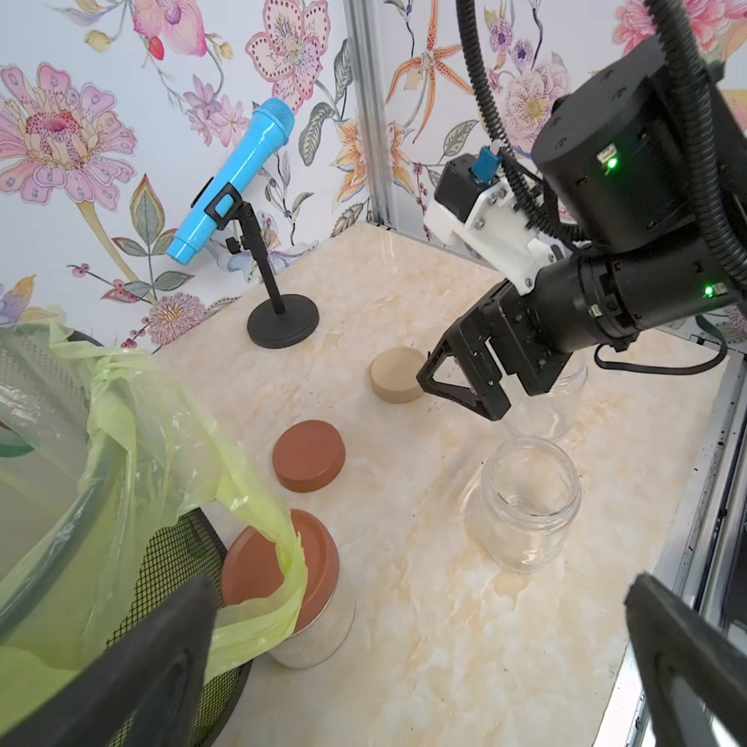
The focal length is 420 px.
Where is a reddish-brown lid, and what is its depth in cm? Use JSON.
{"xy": [309, 449], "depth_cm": 48.9}
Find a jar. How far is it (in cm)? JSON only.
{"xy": [251, 579], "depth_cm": 30.3}
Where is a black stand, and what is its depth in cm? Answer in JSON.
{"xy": [284, 317], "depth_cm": 66.1}
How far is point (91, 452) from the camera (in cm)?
19.0
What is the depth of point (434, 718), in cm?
33.5
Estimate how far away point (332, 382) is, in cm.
58.3
